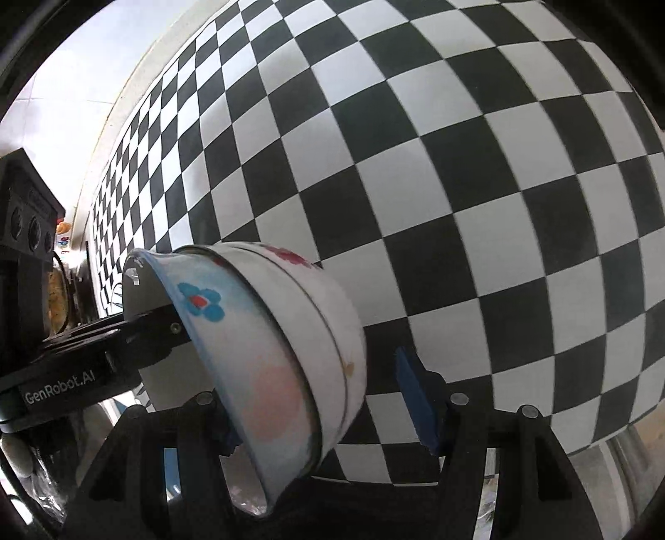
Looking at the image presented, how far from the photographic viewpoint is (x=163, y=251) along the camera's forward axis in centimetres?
22.5

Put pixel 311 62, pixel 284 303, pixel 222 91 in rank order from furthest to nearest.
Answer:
pixel 222 91
pixel 311 62
pixel 284 303

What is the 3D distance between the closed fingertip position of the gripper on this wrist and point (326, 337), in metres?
0.053

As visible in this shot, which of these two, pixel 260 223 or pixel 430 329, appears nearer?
pixel 430 329

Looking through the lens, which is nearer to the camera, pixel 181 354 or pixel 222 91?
pixel 181 354

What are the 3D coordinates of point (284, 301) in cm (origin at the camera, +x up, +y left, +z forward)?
(-0.6, 1.4, 7.5)

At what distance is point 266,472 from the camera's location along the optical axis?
47 mm

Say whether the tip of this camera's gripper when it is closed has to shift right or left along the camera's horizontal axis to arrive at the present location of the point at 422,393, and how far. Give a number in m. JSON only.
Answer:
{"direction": "right", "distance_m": 0.032}

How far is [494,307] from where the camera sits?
0.105 meters

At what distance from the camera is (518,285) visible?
9.8 cm

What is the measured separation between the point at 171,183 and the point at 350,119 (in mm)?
188

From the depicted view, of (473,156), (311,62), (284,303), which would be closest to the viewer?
(284,303)

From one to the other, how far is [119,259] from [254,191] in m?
0.325

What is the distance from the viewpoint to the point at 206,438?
56 millimetres

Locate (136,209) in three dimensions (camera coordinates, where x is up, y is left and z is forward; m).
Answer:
(0.094, 0.251, 0.253)

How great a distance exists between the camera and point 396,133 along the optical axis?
0.113 m

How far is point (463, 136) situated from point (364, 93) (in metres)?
0.060

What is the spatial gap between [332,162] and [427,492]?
23.3 centimetres

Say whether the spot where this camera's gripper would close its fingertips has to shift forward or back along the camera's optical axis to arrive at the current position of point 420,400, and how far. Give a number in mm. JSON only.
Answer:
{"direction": "back", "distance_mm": 49}

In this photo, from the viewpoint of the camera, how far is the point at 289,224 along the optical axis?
15.0cm

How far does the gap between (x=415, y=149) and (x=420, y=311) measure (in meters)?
0.082

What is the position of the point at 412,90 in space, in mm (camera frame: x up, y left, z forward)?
(102, -44, 104)

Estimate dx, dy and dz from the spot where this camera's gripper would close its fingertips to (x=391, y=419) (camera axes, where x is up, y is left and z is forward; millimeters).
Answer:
(-48, -36, 9)

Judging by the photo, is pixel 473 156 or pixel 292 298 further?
pixel 473 156

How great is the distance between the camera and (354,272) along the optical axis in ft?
0.445

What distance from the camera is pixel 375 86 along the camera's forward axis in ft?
0.368

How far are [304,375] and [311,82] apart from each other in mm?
166
